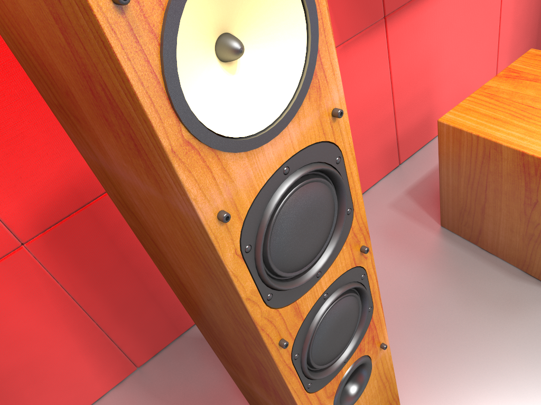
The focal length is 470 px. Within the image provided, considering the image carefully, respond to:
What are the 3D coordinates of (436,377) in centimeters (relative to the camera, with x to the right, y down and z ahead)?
(36, 38, 101)

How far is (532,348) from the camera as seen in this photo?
1.00 metres

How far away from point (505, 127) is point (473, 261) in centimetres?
37

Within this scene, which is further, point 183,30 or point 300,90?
point 300,90

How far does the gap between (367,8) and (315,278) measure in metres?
0.85

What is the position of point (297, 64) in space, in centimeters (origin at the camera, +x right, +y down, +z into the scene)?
(2, -12, 42)

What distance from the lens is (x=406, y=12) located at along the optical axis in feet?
4.08

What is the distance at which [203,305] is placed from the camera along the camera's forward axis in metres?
0.62

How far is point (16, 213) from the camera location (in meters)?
0.87

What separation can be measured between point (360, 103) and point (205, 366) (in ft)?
2.65

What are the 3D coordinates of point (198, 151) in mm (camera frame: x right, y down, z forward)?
(-56, -40, 367)

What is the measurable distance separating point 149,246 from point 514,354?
833mm

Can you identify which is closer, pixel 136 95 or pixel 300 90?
pixel 136 95

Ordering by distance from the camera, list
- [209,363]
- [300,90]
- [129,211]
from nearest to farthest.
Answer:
1. [300,90]
2. [129,211]
3. [209,363]

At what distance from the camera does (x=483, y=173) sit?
106cm

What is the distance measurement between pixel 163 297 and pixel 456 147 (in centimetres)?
79

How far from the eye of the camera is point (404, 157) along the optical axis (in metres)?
1.53

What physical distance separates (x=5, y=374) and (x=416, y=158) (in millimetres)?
1281

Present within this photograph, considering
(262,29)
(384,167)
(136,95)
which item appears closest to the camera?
(136,95)

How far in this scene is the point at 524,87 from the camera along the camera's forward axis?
3.52ft

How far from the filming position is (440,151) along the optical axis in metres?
1.13

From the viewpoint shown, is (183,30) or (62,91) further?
(62,91)

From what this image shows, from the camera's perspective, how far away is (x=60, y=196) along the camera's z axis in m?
0.90
